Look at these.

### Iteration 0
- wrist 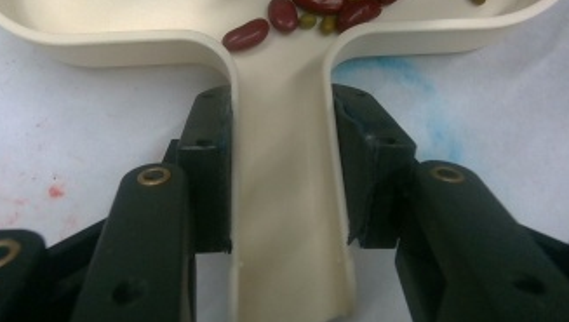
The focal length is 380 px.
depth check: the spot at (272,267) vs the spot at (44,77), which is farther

spot at (44,77)

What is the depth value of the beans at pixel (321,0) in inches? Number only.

4.2

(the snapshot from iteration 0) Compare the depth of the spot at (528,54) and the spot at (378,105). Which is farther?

spot at (528,54)


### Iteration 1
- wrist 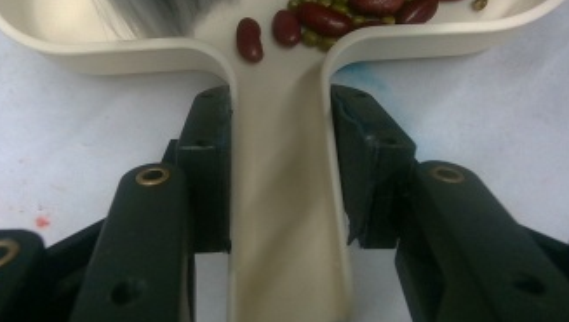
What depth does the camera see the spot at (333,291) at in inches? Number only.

3.9

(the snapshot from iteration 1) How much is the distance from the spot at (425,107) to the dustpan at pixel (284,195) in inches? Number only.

2.1

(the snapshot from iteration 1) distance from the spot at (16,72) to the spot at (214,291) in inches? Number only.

4.2

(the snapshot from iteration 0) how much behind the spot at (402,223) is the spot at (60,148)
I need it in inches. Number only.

1.4

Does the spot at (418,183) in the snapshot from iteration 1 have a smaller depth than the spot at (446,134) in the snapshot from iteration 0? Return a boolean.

True

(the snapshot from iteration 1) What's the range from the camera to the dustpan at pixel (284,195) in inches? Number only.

4.1

